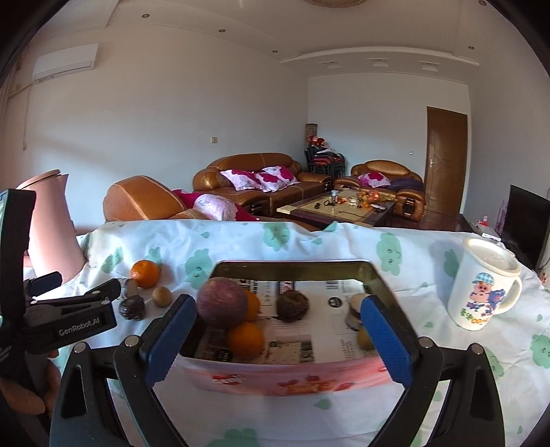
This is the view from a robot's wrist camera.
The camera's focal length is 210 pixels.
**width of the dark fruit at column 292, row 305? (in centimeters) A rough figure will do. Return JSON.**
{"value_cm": 4}

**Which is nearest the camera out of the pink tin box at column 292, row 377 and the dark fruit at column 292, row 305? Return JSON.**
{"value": "pink tin box"}

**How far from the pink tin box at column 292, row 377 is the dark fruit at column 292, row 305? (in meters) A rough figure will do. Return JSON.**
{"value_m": 0.10}

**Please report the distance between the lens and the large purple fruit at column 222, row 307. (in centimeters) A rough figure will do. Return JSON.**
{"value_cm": 17}

